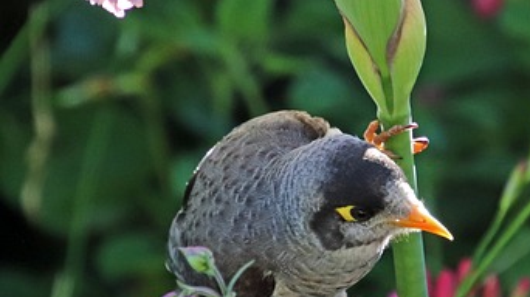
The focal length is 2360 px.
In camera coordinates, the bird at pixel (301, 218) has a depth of 905mm.
